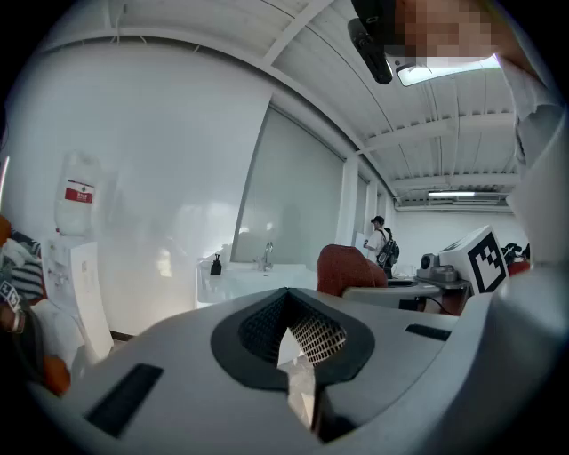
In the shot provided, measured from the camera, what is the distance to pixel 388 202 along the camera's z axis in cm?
367.6

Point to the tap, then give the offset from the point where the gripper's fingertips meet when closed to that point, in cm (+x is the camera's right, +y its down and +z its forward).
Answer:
[266,257], offset (-17.5, 21.5, 100.5)

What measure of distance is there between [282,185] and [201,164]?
870mm

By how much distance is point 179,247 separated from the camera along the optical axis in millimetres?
793

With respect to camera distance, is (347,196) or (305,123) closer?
(305,123)

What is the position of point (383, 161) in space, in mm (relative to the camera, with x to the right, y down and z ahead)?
(2356, -1561, 2634)

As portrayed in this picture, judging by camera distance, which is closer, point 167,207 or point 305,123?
point 167,207

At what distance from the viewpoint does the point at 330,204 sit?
6.812 ft

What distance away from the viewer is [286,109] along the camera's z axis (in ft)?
4.92

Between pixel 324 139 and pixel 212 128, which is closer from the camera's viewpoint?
pixel 212 128

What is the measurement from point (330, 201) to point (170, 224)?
2.04m

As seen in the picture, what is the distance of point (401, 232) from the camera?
4.20 metres

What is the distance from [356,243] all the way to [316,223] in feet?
4.39

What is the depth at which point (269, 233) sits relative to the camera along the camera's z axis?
1.40 m

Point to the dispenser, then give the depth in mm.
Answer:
(217,264), 837 mm

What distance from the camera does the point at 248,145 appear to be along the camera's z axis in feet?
3.54

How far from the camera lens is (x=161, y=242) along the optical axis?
72.2 cm

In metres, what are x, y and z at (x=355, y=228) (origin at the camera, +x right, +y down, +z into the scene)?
(1.447, 0.063, 2.620)

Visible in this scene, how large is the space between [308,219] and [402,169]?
10.550ft
